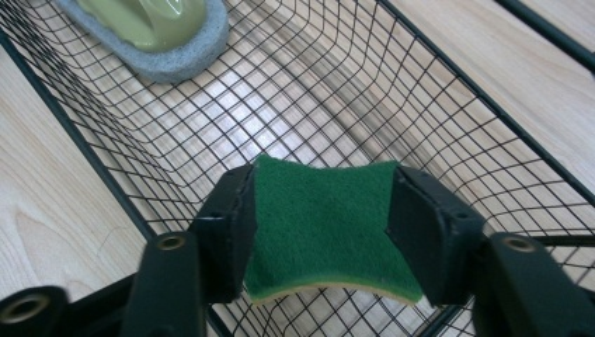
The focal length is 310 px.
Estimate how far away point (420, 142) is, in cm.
21.0
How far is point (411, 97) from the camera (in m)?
0.219
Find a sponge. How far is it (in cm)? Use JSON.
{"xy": [323, 246], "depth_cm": 14.7}
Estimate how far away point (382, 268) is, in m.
0.145
